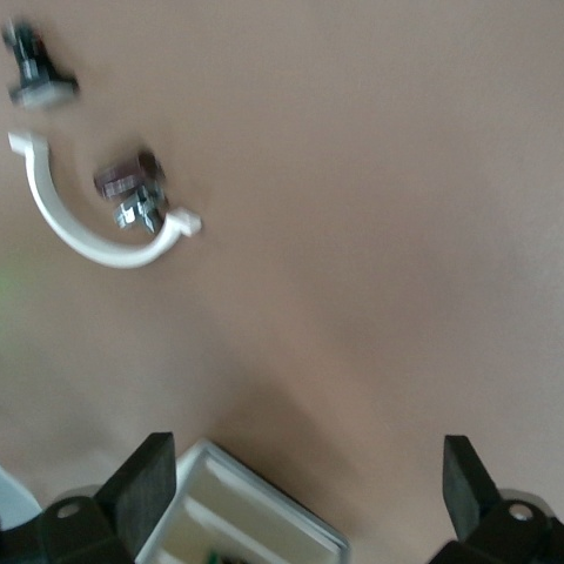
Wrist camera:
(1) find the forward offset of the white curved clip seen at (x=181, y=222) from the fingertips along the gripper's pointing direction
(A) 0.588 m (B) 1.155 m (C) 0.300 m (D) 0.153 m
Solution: (C)
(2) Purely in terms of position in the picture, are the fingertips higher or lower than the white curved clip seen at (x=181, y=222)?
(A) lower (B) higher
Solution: (A)
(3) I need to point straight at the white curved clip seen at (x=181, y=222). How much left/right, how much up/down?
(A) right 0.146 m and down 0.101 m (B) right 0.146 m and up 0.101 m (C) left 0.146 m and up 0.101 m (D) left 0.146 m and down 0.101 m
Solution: (C)
